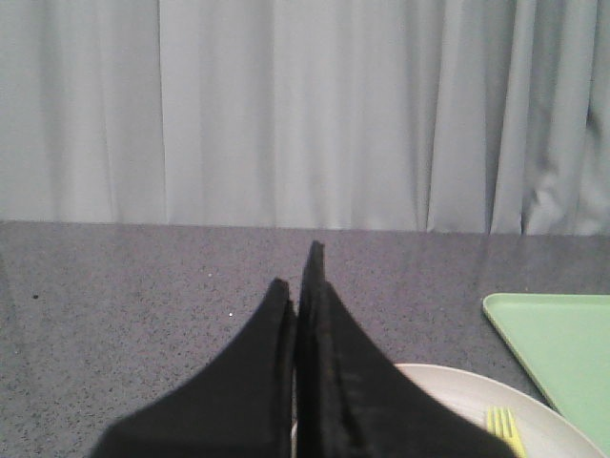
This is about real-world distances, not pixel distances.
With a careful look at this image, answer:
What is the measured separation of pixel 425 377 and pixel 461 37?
51.9 centimetres

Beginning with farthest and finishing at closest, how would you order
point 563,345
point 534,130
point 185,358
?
1. point 534,130
2. point 563,345
3. point 185,358

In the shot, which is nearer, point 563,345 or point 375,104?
point 563,345

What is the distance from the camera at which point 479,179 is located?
78.3 cm

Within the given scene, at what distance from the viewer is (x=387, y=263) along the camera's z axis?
2.232 feet

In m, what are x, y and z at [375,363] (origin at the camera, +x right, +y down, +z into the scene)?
(0.011, 0.026, 0.077)

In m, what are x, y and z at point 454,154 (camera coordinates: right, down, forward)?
(0.241, -0.087, 0.762)

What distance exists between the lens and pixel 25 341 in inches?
18.62

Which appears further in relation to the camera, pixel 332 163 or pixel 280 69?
pixel 332 163

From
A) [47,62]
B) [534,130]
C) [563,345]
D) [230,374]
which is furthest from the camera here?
[534,130]

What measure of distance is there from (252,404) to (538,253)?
0.773 m

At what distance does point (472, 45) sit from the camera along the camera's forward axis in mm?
708

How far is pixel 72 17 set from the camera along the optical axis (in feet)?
2.305

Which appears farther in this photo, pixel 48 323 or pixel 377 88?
pixel 377 88

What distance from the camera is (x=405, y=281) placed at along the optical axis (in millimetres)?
626

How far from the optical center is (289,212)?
0.804 meters

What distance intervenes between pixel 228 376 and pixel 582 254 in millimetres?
806

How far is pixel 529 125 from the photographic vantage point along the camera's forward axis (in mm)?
772

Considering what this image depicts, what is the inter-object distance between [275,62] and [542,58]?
42.0cm

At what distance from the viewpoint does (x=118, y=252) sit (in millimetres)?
686

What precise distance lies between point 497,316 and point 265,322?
51.4 centimetres

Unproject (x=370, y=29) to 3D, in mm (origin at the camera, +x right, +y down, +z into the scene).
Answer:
(98, -272, 715)

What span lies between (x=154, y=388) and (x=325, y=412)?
39.3 cm
